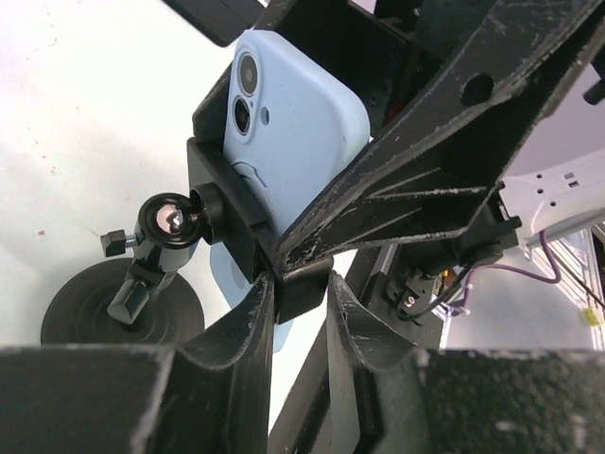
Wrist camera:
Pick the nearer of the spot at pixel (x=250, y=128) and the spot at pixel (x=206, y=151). the spot at pixel (x=250, y=128)
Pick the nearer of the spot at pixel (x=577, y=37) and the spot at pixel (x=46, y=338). the spot at pixel (x=577, y=37)
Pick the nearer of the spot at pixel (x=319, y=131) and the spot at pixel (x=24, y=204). the spot at pixel (x=319, y=131)
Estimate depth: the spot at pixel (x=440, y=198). 15.0 centimeters
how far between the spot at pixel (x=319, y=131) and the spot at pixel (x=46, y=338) 24.4 centimeters
